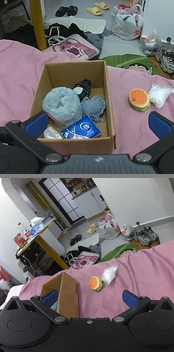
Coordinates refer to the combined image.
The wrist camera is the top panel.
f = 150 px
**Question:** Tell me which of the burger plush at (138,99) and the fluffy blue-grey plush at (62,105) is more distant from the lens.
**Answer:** The burger plush, it's more distant.

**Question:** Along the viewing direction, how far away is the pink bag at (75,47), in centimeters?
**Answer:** It's roughly 110.8 centimeters from the lens.

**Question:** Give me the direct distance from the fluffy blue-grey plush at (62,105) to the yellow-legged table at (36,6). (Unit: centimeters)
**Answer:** roughly 79.1 centimeters

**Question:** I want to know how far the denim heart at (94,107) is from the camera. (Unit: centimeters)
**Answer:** 33.5 centimeters, roughly.

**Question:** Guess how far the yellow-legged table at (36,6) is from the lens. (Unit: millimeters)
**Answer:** I'd estimate 839 millimeters.

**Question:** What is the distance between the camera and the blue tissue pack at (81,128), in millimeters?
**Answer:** Maybe 299 millimeters.

